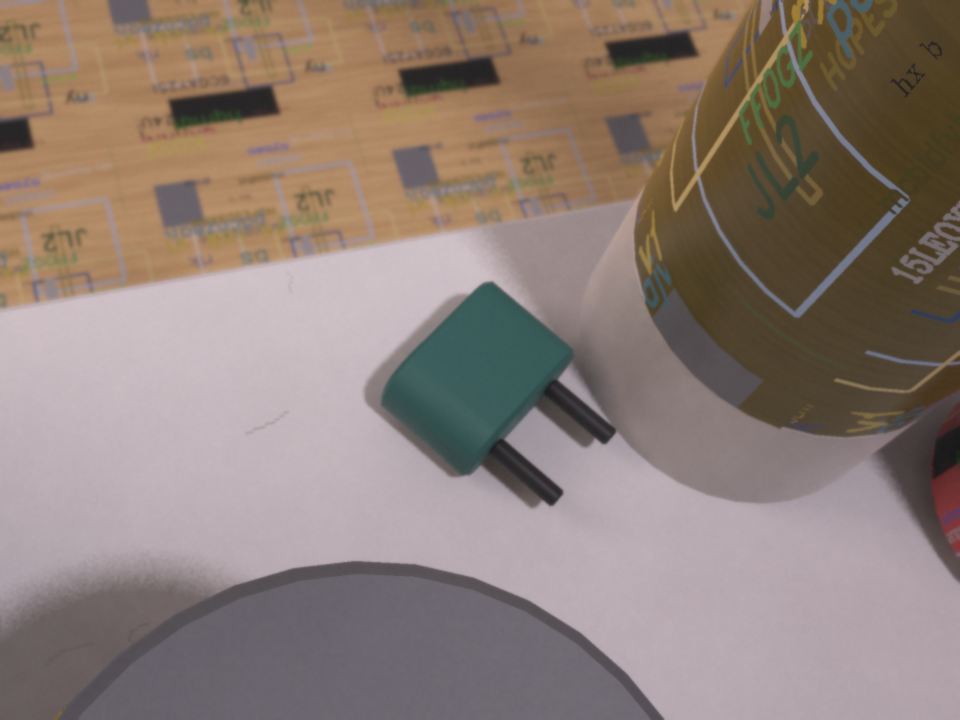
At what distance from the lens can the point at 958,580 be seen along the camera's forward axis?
0.967 ft

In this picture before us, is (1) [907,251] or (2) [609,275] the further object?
(2) [609,275]

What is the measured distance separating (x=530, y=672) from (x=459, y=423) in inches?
5.04

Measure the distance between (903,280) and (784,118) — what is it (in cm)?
3.1

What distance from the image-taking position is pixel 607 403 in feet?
0.954

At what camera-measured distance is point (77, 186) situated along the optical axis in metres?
1.019

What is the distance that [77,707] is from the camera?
13.0 cm

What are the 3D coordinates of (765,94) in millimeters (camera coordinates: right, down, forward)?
(45, -42, 206)

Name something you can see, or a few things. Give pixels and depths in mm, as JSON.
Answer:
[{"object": "plug", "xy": [486, 386], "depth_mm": 269}]

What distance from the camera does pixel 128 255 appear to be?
3.292 ft

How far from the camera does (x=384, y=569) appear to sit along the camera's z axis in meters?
0.142

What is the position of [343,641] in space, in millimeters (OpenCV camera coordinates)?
(-14, 29, 137)

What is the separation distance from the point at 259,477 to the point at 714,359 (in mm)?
96

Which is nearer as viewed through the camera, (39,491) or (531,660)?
(531,660)

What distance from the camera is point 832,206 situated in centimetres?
20.1

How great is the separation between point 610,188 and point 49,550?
2.973 feet

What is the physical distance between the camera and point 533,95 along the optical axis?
45.13 inches

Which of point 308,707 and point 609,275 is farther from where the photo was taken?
point 609,275
